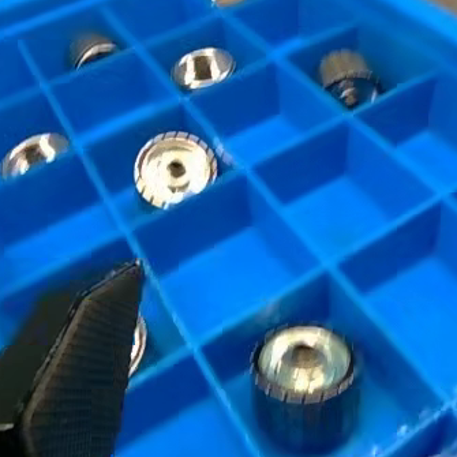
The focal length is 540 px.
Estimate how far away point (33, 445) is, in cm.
6.1
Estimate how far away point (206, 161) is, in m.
0.234
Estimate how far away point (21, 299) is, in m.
0.190
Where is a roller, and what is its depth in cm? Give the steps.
Position in the image: (300, 374)
Edge pixels: (305, 325), (305, 452)
Size in the image = 452 - 325 = 127 px
Physical size ≈ 4.0 cm
Depth = focal length · physical size / size in the image = 540 · 4.0 / 127 = 17.0 cm
